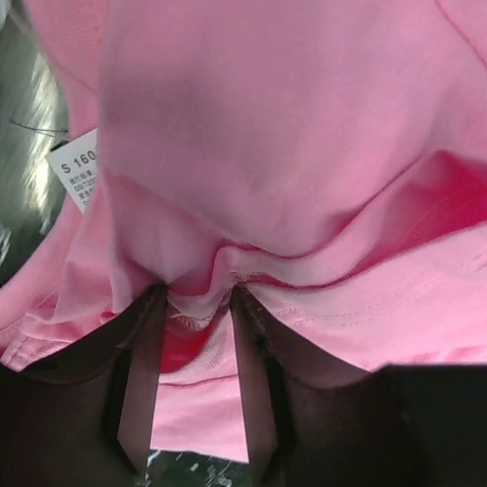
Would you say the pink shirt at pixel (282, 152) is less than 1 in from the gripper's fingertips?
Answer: No
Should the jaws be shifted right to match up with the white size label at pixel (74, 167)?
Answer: No
